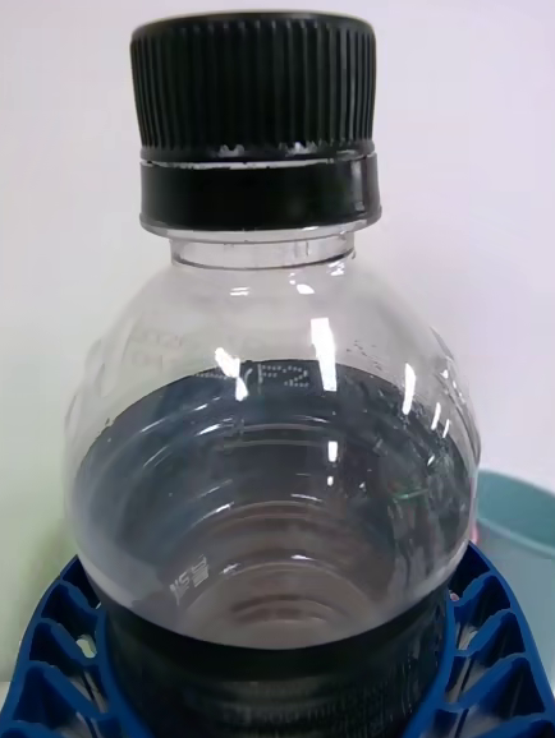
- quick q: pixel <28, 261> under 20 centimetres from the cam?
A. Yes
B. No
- B
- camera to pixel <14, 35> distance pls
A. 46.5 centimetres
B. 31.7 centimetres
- B
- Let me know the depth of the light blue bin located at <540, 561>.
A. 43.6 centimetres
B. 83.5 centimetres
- A
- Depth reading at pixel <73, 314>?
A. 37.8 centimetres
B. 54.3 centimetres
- A
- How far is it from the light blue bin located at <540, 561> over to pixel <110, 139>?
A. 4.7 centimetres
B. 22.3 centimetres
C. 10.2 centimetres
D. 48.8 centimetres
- D
